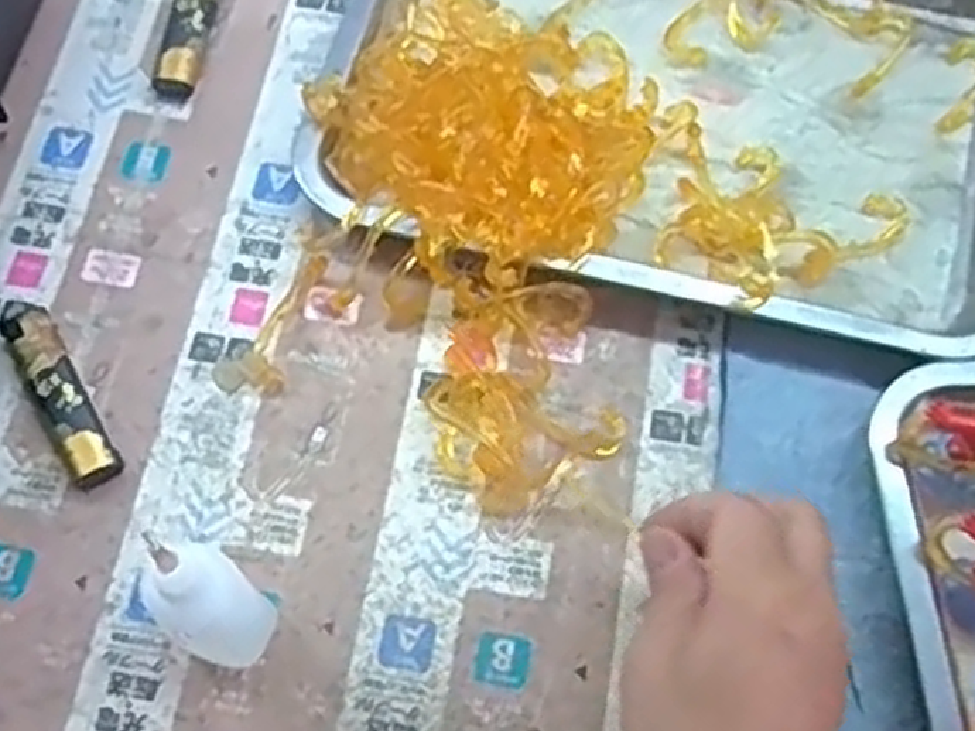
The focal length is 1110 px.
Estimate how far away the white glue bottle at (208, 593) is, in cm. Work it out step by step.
Opposite edges: (143, 539), (262, 657)
True span ≈ 5.5 cm
Span in the image = sqrt((262 - 143)^2 + (657 - 539)^2) = 168 px
Depth = focal length * true span / span in the image = 1110 * 5.5 / 168 = 36.3 cm
